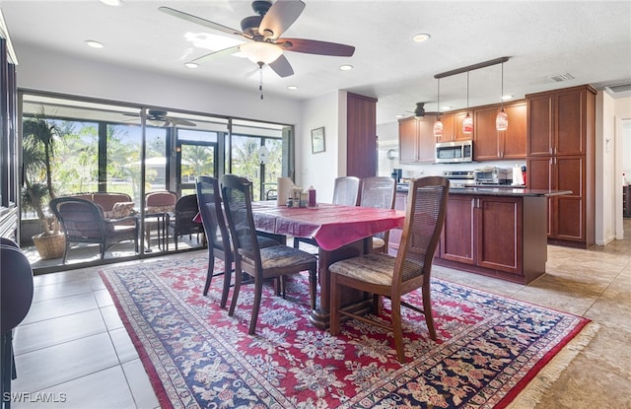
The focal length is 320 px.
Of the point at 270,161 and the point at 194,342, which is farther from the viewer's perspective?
the point at 270,161

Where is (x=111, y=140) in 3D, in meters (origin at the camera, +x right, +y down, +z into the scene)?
(-2.62, -0.82, 4.11)

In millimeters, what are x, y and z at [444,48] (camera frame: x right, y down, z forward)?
(1362, -1649, 3389)

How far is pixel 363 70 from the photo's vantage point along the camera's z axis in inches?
161

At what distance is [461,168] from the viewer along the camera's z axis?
670 centimetres

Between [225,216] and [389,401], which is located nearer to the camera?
[389,401]

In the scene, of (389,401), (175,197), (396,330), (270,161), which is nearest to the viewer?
(389,401)

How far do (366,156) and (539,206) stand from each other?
2.69 metres

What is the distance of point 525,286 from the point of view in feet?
10.3

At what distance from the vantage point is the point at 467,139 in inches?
249

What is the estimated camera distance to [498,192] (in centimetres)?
334

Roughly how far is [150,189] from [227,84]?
186 centimetres

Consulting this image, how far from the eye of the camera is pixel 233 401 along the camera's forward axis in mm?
1477

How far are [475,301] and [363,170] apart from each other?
314 centimetres

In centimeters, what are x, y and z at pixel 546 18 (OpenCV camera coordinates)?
(197, -159, 272)

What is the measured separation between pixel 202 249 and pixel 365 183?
2788mm

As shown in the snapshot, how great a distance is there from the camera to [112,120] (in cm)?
409

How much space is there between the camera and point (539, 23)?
2.81 meters

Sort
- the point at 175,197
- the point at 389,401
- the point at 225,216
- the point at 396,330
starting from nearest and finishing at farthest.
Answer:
the point at 389,401, the point at 396,330, the point at 225,216, the point at 175,197

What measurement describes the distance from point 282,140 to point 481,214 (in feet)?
11.7

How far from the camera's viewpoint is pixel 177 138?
4719mm

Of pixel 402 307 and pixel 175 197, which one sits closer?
pixel 402 307

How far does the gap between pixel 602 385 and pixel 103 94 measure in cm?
511
